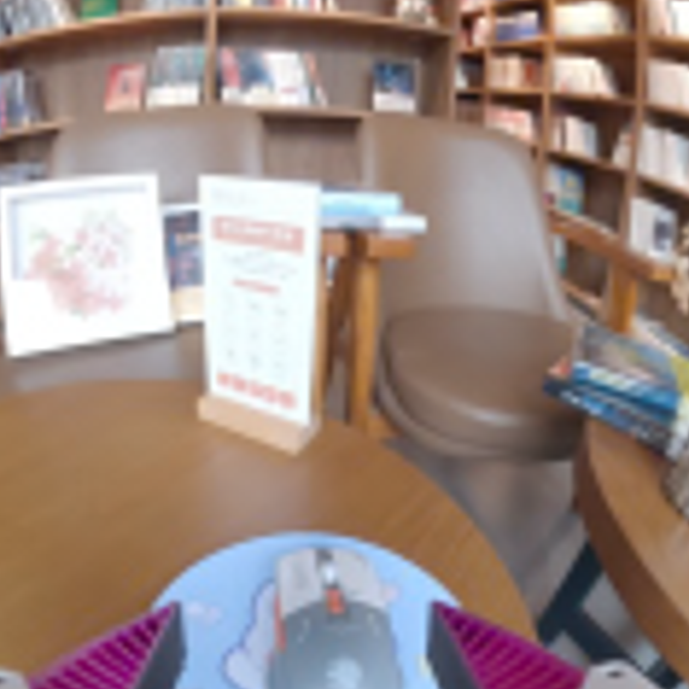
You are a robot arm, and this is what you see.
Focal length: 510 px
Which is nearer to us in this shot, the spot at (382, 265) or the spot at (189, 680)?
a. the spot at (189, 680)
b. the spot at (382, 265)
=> a. the spot at (189, 680)
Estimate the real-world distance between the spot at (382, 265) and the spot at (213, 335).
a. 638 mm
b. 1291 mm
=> a. 638 mm
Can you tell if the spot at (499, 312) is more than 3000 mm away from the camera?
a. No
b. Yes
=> a. No
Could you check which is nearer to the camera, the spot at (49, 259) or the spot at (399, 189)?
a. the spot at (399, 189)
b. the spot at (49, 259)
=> b. the spot at (49, 259)
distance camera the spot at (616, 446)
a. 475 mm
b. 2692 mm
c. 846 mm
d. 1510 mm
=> a. 475 mm
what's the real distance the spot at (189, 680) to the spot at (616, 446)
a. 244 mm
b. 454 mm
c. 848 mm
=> b. 454 mm
